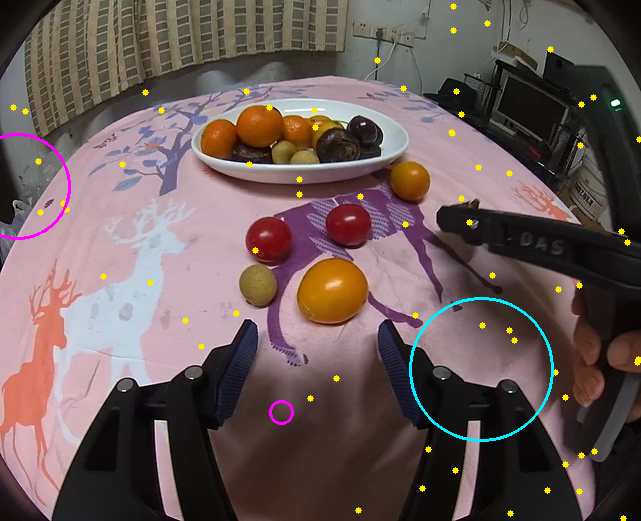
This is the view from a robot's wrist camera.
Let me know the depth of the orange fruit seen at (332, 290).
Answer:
12.3 centimetres
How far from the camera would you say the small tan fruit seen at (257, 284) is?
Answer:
13.5 centimetres
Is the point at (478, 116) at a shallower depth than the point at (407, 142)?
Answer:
no
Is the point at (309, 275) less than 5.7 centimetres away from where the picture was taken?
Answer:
no
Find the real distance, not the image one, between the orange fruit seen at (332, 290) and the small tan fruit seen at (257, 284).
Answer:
4.3 centimetres
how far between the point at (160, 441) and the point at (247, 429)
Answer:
5.3 centimetres
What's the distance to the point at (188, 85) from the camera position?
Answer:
70.8 centimetres
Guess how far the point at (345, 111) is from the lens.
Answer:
32.6 centimetres
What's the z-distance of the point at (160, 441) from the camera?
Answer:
8.5 centimetres
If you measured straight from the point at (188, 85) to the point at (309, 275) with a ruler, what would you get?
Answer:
107.2 centimetres
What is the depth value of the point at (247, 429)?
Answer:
9.8 centimetres
